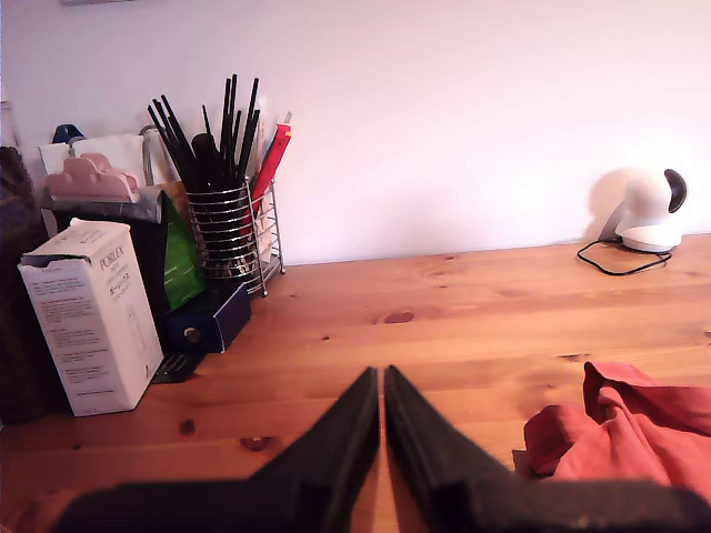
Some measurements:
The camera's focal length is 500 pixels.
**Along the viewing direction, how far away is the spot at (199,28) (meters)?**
Along the camera's viewing axis, the spot at (199,28) is 0.65 meters out.

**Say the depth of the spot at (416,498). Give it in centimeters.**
Relative to the camera, the spot at (416,498) sits at a depth of 9 centimeters.

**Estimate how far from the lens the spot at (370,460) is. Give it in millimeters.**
The camera is separated from the spot at (370,460) by 109 millimeters.

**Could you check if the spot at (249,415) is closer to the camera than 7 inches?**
no

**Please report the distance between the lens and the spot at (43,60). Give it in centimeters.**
Relative to the camera, the spot at (43,60) sits at a depth of 66 centimeters.

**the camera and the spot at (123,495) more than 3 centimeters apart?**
yes

